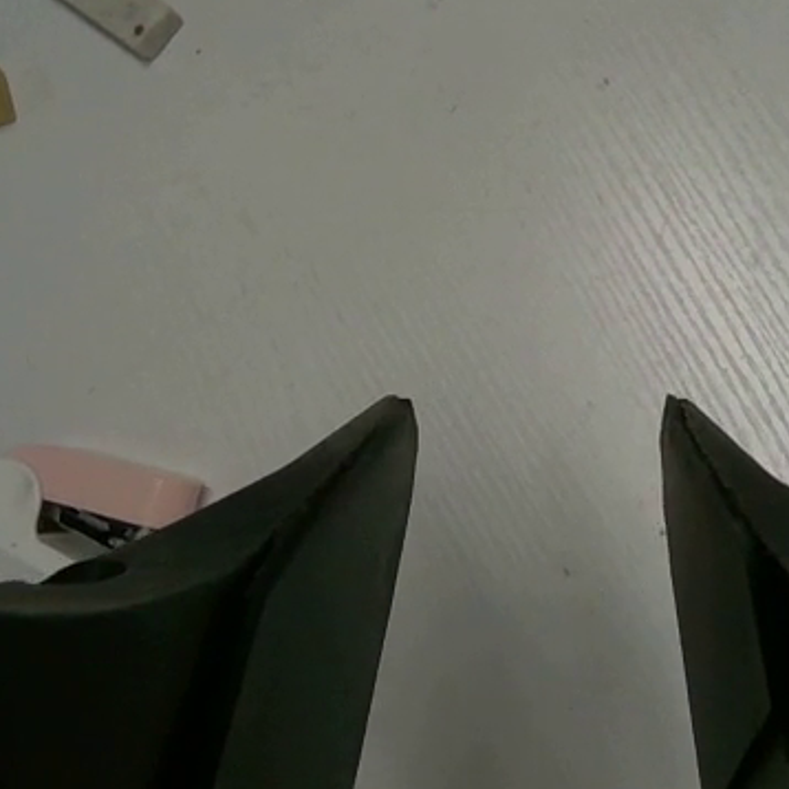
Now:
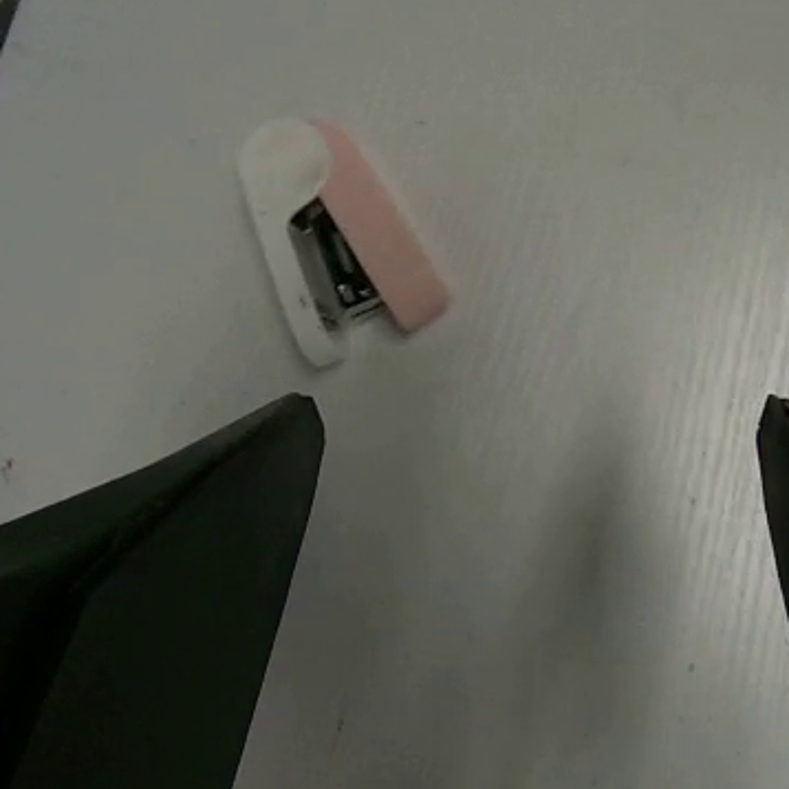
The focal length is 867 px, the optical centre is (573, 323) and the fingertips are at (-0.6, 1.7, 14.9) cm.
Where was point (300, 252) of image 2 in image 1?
[62, 546]
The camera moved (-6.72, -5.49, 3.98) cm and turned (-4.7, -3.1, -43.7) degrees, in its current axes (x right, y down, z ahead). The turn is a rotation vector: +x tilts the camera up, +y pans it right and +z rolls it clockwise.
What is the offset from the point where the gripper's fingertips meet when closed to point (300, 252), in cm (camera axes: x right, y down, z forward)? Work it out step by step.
Same point in image 1: (62, 546)
Lens distortion: small
With the camera's turn undone = (62, 546) rotated by (4.7, 3.1, 43.7) degrees = (133, 90)
Shift in x = 133 - 300 = -167 px
Pixels from centre = 133 - 573 = -440 px
Depth = (focal length * move right - pixels from centre * move ahead) / shift = (867 * (-6.72) - (-440) * 3.98) / (-167) = (-5826.24 - (-1751.2)) / (-167) = -4075.04 / (-167) = 24.4 cm
Right of the camera = (x - centre x) * depth / focal length = (300 - 573) * 24.4 / 867 = -7.7 cm
Down from the camera = (y - centre y) * depth / focal length = (252 - 323) * 24.4 / 867 = -2.0 cm
Offset = (right, down, depth) - fingertips = (-7.7, -2.0, 24.4) - (-0.6, 1.7, 14.9) = (-7.1, -3.7, 9.5) cm
Between the fingers? no
